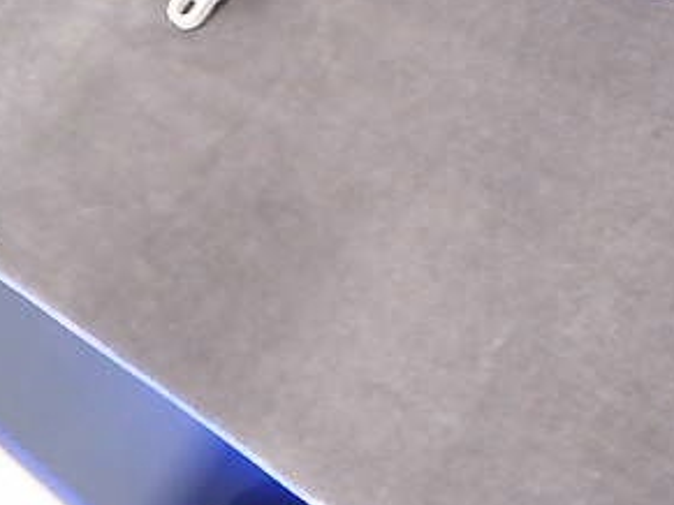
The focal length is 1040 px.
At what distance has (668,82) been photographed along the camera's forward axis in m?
0.372

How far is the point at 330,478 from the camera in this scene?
1.202 ft

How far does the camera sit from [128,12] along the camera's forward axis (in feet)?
1.535

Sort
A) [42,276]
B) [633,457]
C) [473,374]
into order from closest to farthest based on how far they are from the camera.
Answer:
[633,457], [473,374], [42,276]

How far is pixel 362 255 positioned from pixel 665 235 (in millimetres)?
108

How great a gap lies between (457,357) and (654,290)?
0.070 metres

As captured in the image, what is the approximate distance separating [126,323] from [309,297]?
0.251 ft

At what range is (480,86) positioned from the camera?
1.302ft

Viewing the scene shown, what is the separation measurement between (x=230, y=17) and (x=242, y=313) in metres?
0.136

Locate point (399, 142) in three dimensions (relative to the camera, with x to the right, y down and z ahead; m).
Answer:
(0.024, -0.042, 0.400)

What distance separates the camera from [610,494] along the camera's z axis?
335mm

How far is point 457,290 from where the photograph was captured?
0.373 meters

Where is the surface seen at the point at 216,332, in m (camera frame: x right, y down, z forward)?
(-0.046, 0.030, 0.399)

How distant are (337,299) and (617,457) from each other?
0.112m

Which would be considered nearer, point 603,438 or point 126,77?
point 603,438

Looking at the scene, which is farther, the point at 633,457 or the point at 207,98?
the point at 207,98

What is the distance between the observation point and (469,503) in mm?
348

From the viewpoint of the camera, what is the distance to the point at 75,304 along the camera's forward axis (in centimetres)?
42.4

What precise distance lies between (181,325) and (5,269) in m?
0.090

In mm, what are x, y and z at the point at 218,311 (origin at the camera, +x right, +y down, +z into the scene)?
(-45, 22, 402)

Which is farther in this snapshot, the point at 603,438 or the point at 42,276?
the point at 42,276

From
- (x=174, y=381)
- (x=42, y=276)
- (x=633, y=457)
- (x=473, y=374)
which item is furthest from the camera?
(x=42, y=276)

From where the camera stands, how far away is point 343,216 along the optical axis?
1.303 ft
